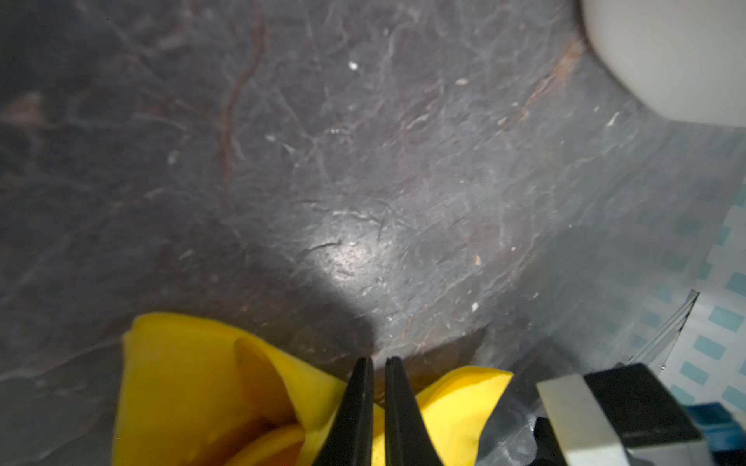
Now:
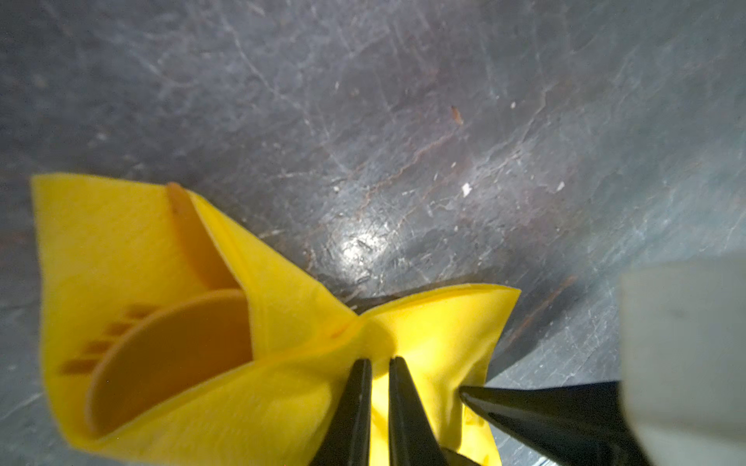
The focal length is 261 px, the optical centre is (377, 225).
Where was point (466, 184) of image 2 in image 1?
[475, 303]
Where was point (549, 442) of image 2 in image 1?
moved
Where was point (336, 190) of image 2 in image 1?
[390, 320]
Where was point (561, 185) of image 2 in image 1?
[536, 294]
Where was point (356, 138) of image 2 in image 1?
[410, 284]
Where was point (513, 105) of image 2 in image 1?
[513, 248]
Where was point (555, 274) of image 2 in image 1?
[524, 354]
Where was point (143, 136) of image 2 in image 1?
[272, 303]
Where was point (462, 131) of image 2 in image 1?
[479, 270]
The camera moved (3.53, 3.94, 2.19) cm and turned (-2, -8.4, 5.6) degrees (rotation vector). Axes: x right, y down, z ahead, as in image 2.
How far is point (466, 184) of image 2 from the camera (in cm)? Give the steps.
In image 1: (475, 303)
Lens distortion: small
With the camera's turn undone = (475, 303) rotated by (2, 8.4, -5.6) degrees = (528, 286)
Disparity in y = 286 - 184 = 102 px
Pixels from centre = 286 - 225 = 61 px
Depth = (focal length · move down - pixels from centre · move ahead) / disparity = (261 · 3.94 - 61 · 2.19) / 102 = (1028.34 - 133.59) / 102 = 894.75 / 102 = 8.8 cm
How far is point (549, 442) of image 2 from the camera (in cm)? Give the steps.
In image 1: it moved, so can't triangulate
Estimated depth ≈ 11.9 cm
